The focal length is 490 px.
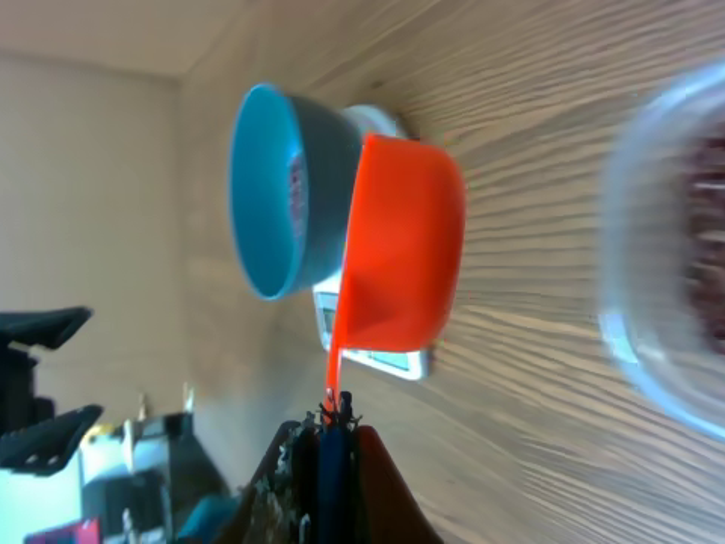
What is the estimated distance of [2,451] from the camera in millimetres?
367

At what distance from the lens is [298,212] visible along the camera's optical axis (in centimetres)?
45.3

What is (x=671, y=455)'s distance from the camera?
0.233m

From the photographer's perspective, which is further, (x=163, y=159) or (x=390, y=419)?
(x=163, y=159)

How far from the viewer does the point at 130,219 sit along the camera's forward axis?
1020mm

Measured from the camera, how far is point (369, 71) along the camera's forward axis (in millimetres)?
430

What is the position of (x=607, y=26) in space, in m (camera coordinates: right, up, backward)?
(0.122, 0.122, -0.246)

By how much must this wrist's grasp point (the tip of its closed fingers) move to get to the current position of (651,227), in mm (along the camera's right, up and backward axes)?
(108, 50, -84)

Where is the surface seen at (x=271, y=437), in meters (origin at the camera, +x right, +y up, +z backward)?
(-0.131, -0.237, -0.696)

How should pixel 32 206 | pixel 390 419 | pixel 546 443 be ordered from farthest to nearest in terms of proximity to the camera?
1. pixel 32 206
2. pixel 390 419
3. pixel 546 443

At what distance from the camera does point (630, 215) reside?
6.82 inches

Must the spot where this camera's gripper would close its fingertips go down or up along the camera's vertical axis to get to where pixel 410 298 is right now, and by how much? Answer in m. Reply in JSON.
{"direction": "up", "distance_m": 0.028}

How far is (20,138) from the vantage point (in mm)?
868

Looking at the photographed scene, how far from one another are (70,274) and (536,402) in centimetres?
96.4

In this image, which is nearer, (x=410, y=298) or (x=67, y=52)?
(x=410, y=298)

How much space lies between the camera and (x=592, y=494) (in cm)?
27.0

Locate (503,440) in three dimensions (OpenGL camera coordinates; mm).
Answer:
(92, -110, -322)

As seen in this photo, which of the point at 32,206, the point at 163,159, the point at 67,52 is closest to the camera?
the point at 67,52

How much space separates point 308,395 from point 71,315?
0.267 m

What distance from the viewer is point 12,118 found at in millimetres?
854

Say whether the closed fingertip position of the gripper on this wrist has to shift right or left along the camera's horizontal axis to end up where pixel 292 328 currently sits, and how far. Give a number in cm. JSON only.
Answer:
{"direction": "left", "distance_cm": 8.4}

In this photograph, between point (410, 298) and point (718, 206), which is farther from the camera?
point (718, 206)

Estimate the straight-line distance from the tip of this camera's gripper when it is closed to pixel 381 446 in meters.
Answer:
0.017

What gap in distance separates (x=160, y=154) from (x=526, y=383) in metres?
0.957

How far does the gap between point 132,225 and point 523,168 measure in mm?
937

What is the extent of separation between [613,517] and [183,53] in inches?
36.68

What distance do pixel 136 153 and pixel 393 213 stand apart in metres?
1.025
